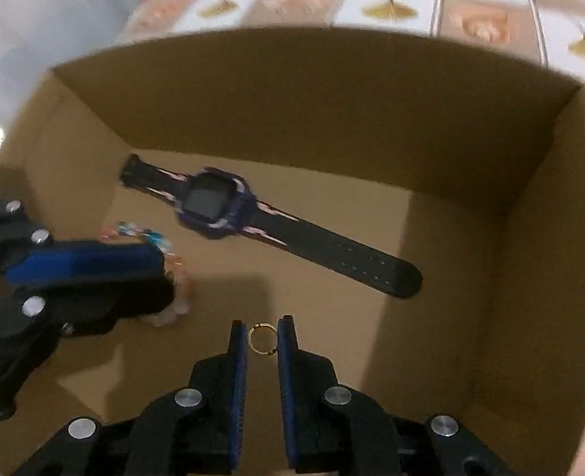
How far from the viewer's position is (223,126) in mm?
200

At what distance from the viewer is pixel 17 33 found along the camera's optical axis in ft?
2.56

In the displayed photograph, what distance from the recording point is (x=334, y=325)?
0.598 feet

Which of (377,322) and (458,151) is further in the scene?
(377,322)

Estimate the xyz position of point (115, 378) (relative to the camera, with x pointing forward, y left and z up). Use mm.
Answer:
(201, 119, -96)

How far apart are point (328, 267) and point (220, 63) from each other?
0.400ft

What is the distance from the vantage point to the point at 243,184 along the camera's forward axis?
0.693ft

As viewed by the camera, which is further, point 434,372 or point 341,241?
point 341,241

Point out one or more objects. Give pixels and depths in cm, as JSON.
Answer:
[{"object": "tiled cloth", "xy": [387, 3], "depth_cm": 26.1}, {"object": "open cardboard box", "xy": [320, 99], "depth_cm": 15.5}]

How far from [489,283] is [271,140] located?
0.15 meters

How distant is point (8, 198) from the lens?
0.17m

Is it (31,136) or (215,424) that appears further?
(31,136)

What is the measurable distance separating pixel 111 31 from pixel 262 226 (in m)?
1.48

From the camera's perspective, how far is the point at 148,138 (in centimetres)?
24.1

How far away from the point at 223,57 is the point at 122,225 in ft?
0.49

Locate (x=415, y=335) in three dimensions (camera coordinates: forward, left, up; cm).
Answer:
(17.0, -6.5, -5.0)

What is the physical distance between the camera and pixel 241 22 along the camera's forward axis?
0.980ft

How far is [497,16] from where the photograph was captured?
225 millimetres
